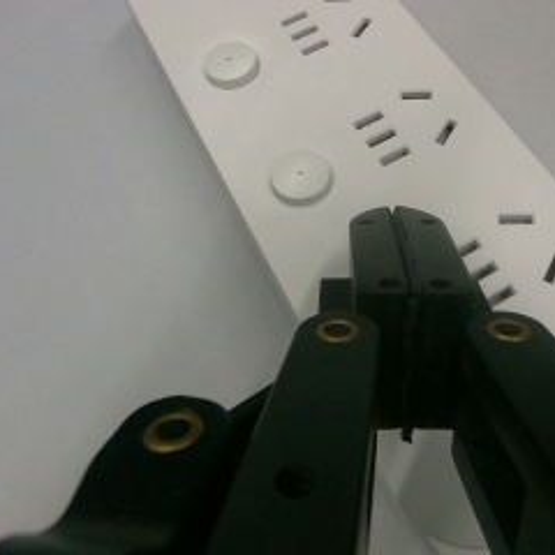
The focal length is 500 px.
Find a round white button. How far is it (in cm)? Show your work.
Location: (232, 58)
Endpoints: (206, 65), (257, 65)
Size in the image = 257 - 206 = 51 px
Actual size ≈ 1.4 cm
Distance = focal length · actual size / size in the image = 500 · 1.4 / 51 = 13.7 cm
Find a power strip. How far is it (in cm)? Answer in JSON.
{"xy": [348, 126], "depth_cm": 12.5}
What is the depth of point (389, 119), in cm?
12.5
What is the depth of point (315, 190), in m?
0.12
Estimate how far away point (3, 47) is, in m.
0.19
